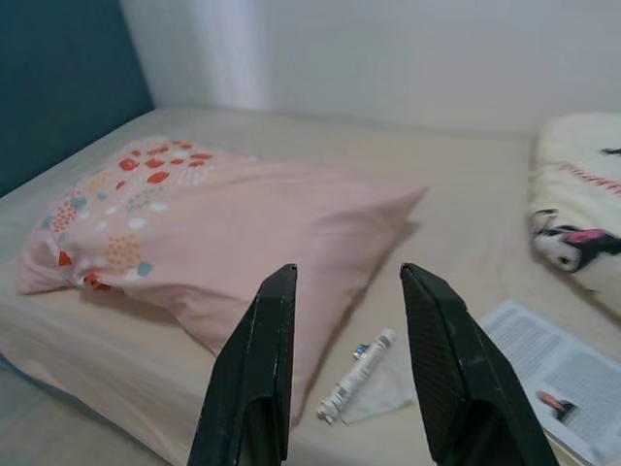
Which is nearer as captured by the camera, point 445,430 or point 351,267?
point 445,430

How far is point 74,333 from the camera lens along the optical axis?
0.643 m

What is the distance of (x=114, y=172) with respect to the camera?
67.8 centimetres

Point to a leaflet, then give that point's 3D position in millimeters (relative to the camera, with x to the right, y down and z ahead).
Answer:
(563, 373), at (300, 169, 463)

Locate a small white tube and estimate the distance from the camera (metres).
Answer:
(358,373), 0.495 metres

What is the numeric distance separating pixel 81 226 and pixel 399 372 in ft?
1.674

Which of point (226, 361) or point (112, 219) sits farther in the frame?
point (112, 219)

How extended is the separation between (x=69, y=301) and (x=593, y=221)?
868 millimetres

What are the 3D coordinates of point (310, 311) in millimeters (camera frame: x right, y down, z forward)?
(1, 99, 480)

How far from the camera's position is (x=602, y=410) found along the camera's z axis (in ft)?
1.395

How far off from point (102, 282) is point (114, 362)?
13.1 centimetres

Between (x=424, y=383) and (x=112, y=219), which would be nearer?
(x=424, y=383)

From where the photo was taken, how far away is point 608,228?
0.579 meters

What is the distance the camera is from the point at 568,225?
0.594 m

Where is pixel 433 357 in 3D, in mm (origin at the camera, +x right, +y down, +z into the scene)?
(26, 27, 84)

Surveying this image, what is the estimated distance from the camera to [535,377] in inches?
18.17

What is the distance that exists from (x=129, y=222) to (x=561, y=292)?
2.105ft

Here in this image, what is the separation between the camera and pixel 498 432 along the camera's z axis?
0.216 ft

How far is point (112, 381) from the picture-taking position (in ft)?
2.079
